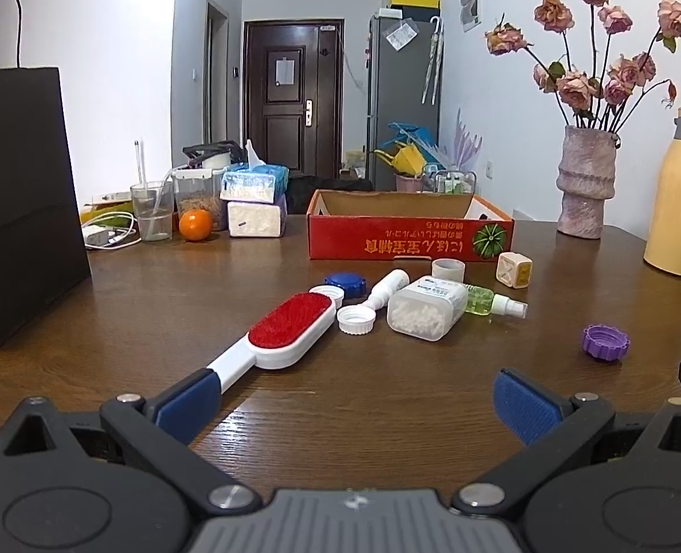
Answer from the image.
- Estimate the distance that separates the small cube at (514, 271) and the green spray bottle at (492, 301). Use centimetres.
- Roughly 11.0 cm.
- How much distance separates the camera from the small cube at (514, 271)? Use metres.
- Roughly 0.555 m.
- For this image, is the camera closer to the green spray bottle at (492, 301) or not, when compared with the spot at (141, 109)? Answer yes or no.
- Yes.
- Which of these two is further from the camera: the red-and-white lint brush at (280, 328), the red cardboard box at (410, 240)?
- The red cardboard box.
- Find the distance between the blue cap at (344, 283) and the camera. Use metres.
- Roughly 0.530 m.
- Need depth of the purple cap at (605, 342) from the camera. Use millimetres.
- Roughly 376 mm.
